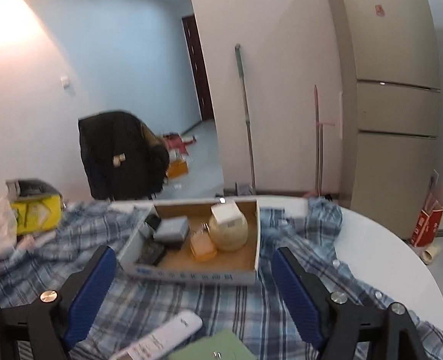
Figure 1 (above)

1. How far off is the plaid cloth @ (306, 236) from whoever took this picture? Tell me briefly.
41.2 cm from the camera.
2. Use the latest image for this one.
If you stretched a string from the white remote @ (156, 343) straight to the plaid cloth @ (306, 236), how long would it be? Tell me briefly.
Around 31.5 cm.
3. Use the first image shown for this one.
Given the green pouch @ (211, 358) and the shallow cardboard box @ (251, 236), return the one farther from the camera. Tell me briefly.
The shallow cardboard box, it's more distant.
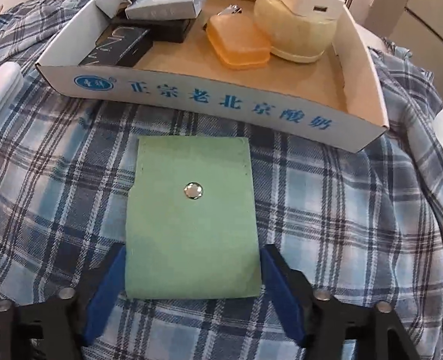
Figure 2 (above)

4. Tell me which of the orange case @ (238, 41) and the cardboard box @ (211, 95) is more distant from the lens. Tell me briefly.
The orange case is further away.
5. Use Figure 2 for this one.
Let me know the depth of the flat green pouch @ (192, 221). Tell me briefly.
About 12.4 cm.
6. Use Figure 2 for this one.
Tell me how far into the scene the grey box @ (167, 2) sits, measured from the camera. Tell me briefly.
Roughly 14.6 cm from the viewpoint.
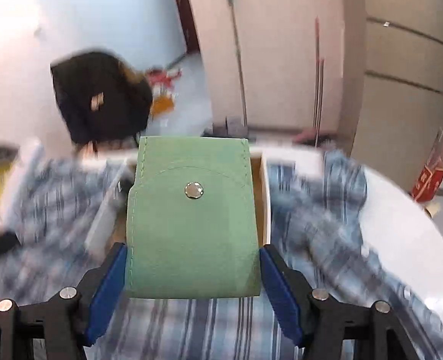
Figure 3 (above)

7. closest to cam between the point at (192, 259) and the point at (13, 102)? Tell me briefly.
The point at (192, 259).
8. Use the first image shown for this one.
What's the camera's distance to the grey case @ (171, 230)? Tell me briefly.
44.1 cm or so.
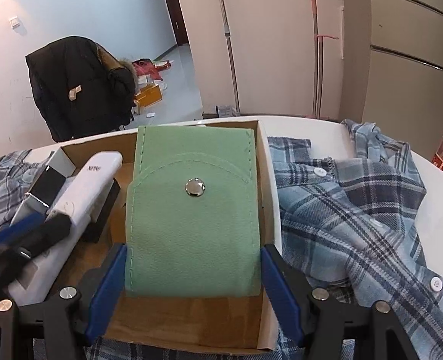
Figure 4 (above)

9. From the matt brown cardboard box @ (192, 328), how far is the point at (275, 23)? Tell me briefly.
Just about 141.4 cm.
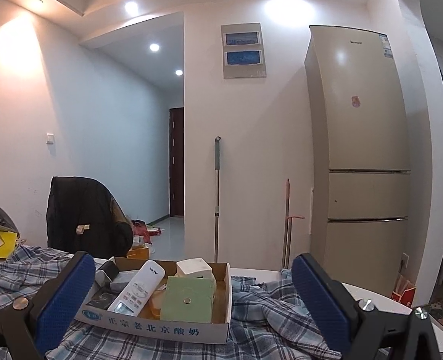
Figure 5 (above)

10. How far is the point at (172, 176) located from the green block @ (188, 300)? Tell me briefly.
Around 443.0 cm, point to point.
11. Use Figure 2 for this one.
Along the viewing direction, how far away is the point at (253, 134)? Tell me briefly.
The point at (253, 134) sits about 15.1 cm away.
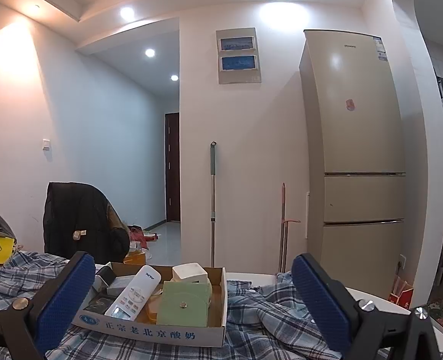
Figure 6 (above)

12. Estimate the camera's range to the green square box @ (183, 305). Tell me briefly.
29.5 cm from the camera.
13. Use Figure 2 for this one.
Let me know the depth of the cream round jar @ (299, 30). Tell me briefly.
Around 14.8 cm.
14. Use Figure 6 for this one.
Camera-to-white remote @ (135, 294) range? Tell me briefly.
Roughly 32.2 cm from the viewpoint.
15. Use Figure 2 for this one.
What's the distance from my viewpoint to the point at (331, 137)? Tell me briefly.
About 14.3 cm.
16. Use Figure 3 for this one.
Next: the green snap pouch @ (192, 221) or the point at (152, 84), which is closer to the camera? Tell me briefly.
I'd say the green snap pouch @ (192, 221).
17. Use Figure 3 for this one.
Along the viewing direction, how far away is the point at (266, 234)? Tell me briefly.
Its depth is about 27.3 cm.
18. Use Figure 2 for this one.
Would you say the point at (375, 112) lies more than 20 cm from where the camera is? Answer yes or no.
No
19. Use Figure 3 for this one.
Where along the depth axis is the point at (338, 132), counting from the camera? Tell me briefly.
About 147.2 cm from the camera.
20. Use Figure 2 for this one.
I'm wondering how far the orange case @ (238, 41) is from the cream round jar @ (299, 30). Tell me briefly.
Approximately 5.0 cm.
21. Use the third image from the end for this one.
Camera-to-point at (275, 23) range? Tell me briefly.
109.2 cm or so.
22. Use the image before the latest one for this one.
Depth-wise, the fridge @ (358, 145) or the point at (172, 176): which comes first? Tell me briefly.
The fridge @ (358, 145), I think.
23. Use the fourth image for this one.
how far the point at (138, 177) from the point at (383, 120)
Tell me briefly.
approx 113.0 cm
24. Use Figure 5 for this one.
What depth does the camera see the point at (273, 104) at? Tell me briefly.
Its depth is about 162.1 cm.
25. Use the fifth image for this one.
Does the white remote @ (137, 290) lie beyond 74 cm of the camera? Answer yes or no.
No
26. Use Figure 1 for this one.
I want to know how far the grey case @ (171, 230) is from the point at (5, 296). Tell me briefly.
roughly 42.9 cm
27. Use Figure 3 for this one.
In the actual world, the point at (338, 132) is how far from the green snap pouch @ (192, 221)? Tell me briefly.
Estimated: 163.2 cm.
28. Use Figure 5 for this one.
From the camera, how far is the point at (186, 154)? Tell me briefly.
It's about 175.6 cm away.
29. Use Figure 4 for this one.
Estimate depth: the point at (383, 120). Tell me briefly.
It's roughly 87.3 cm from the lens.
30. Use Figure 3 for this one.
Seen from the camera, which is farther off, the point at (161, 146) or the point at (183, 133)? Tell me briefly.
The point at (183, 133).
